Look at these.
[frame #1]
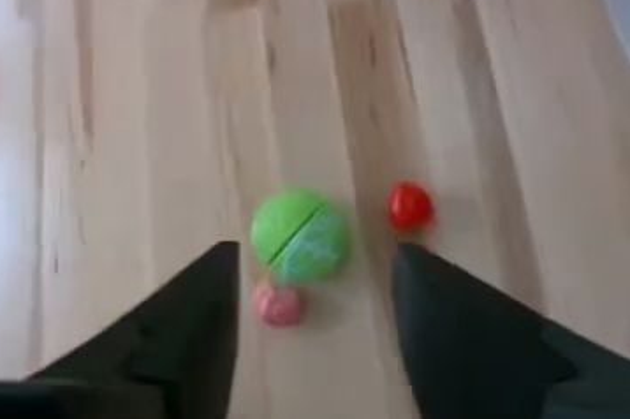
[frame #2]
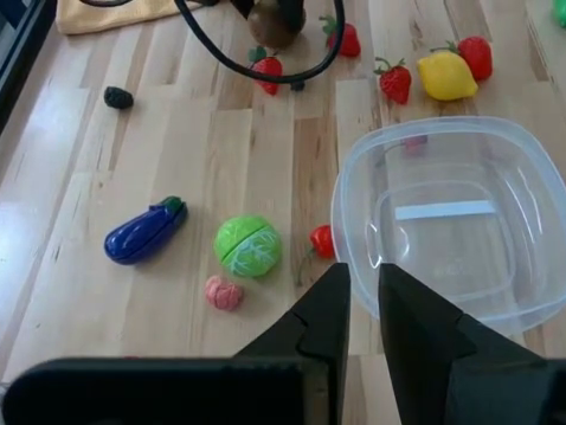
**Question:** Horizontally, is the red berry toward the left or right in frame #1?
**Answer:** right

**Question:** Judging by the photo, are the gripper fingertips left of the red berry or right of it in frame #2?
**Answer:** left

